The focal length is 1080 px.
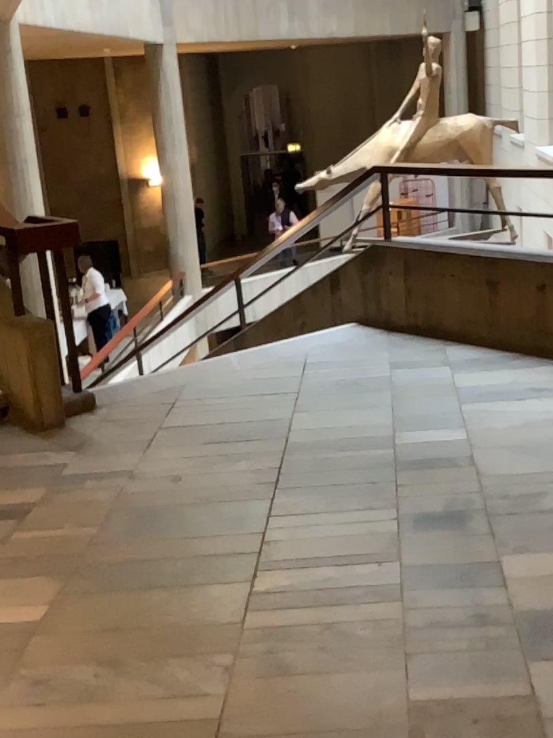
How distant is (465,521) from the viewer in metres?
3.52

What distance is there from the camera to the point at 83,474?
13.8ft

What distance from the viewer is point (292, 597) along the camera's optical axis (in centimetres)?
314

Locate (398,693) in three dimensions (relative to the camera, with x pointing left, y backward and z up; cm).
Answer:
(-30, -262, -78)

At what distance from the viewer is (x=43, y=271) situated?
4940 millimetres

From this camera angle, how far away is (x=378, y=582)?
3.17 metres

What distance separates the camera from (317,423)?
4545mm

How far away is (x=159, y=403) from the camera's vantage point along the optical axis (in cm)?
502

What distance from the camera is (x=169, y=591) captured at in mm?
3230

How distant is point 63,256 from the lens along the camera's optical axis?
5.03 meters

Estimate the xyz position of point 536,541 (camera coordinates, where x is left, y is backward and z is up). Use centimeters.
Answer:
(-80, -333, -53)
